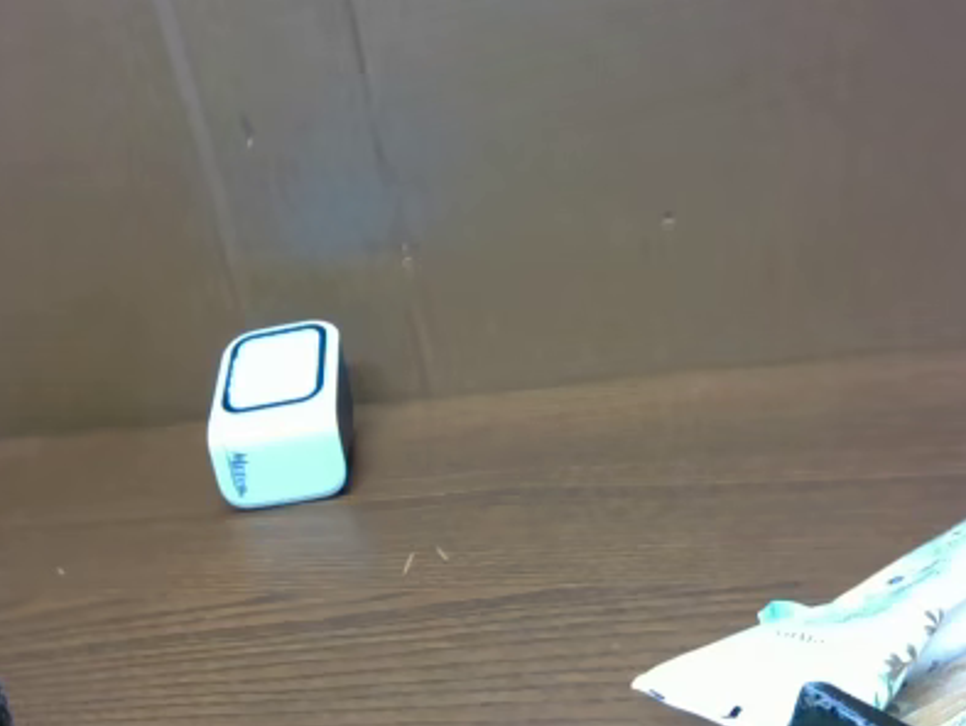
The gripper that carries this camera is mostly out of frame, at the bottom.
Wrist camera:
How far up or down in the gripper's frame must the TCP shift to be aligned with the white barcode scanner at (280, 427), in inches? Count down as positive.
5.5
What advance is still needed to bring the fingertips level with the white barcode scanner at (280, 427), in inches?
15.7
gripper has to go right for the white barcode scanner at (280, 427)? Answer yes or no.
no
